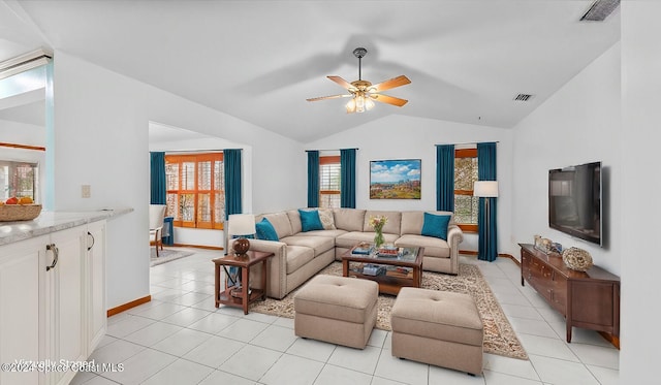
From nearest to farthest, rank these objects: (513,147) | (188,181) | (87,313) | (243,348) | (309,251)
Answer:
(87,313) < (243,348) < (309,251) < (513,147) < (188,181)

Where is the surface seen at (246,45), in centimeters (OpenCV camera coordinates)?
(-79, -138, 279)

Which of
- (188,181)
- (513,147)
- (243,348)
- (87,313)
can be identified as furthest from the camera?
(188,181)

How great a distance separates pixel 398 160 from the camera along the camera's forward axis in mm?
6246

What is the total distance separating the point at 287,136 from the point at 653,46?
5865 millimetres

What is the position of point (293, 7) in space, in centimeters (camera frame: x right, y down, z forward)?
(-28, -143, 229)

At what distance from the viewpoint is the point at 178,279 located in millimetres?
4328

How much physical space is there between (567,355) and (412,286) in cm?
158

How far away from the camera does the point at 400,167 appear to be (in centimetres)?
624

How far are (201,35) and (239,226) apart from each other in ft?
6.35

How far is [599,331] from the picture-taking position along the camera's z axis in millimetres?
2730

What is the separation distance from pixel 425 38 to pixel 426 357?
8.84ft

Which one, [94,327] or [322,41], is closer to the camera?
[94,327]

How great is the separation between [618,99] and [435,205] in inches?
145

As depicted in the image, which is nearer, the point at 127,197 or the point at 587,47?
the point at 587,47

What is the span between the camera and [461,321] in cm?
213

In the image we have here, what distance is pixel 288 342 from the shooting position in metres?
2.62

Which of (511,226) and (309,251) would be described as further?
(511,226)

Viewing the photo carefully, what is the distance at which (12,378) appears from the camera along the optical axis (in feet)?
4.31

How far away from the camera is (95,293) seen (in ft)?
7.01

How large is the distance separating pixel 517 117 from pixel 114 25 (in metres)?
5.40

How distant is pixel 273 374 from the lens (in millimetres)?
2174

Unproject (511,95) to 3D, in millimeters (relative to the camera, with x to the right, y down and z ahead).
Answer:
(2392, -1281, 3906)
